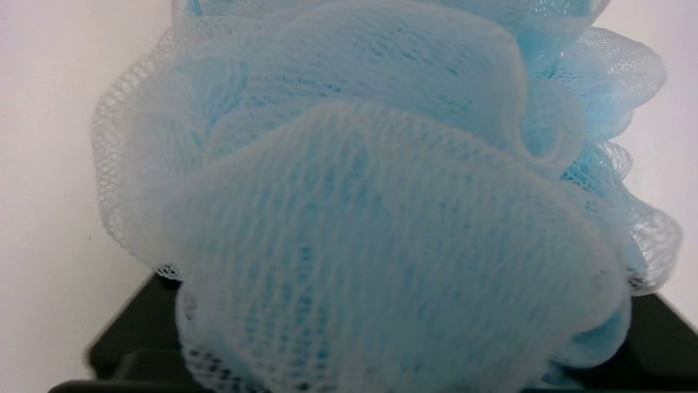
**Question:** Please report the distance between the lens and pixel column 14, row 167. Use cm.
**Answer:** It's roughly 14.7 cm from the lens.

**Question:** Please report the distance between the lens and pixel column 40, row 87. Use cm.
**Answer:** It's roughly 13.8 cm from the lens.

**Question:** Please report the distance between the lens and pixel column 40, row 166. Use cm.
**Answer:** It's roughly 14.7 cm from the lens.

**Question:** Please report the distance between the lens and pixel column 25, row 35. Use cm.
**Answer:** It's roughly 13.3 cm from the lens.

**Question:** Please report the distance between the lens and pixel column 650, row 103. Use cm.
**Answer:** It's roughly 13.8 cm from the lens.

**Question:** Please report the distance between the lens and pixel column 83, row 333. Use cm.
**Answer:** It's roughly 16.9 cm from the lens.

